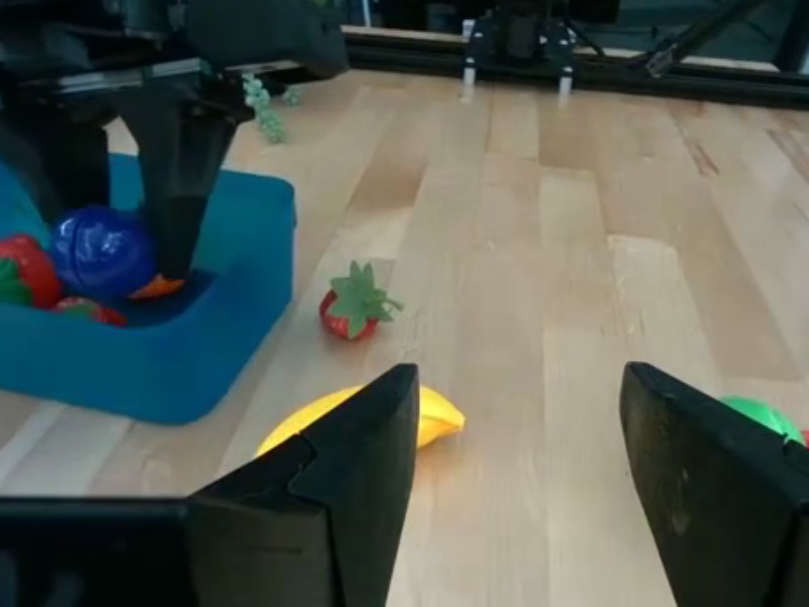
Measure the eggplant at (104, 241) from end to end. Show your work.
Real span ≈ 3.6 cm
Edges: (104, 207), (104, 299)
Apparent span = 299 − 207 = 92 px
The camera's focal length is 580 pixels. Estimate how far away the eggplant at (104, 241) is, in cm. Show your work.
Depth = focal length × real span / apparent span = 580 × 3.6 / 92 = 22.7 cm
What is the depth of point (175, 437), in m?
0.252
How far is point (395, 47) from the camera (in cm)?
67.3
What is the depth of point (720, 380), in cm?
30.0
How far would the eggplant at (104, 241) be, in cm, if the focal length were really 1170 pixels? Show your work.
Depth = focal length × real span / apparent span = 1170 × 3.6 / 92 = 45.8 cm
